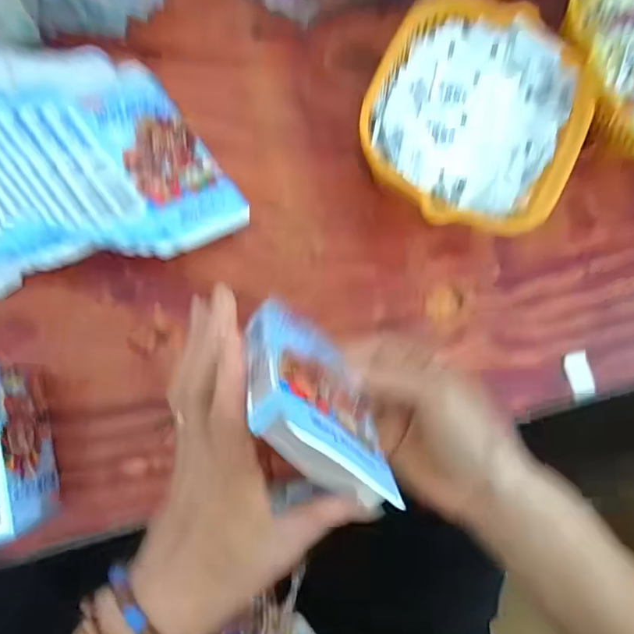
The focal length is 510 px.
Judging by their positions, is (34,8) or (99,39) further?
(99,39)

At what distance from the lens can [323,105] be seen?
0.379 m

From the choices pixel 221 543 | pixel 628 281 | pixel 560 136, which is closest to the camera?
pixel 221 543

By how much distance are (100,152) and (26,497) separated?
0.687 ft

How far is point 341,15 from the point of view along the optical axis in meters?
0.402

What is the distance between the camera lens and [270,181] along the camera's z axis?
14.53 inches

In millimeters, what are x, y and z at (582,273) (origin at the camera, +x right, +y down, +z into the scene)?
(205, -33, 394)

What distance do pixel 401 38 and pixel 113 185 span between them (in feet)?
0.662

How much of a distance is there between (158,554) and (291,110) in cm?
30.3

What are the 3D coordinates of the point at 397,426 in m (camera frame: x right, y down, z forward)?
(0.050, 0.069, 0.313)

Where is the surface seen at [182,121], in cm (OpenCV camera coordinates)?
(-9.3, -13.5, 36.2)

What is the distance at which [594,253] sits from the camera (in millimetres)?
399

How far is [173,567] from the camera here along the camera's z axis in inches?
9.54

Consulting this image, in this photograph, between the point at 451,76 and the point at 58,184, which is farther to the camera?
the point at 451,76

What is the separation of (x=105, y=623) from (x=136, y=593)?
2.3 centimetres

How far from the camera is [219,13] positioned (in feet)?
1.255

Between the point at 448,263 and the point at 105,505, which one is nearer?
the point at 105,505

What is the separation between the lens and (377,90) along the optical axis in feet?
1.065

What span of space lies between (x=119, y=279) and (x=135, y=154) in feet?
0.268

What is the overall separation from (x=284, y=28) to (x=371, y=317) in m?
0.224

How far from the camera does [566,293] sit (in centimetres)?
38.8

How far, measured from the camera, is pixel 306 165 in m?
0.373

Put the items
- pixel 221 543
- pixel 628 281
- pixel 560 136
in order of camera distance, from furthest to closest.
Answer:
pixel 628 281 > pixel 560 136 > pixel 221 543
